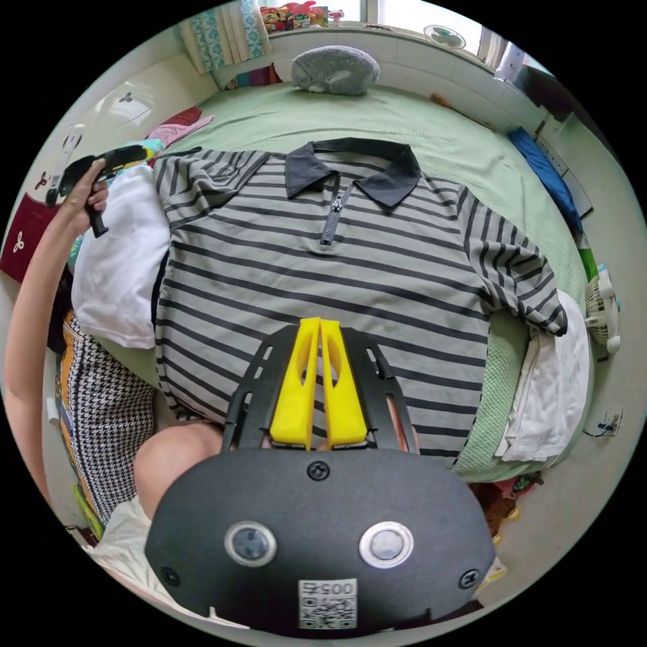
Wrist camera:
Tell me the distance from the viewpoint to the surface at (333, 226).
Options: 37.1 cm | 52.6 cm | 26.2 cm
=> 26.2 cm
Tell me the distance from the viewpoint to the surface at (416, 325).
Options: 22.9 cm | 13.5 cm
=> 22.9 cm
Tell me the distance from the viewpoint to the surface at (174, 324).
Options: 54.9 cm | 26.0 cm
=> 26.0 cm
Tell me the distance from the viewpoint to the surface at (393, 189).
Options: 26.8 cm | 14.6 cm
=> 26.8 cm
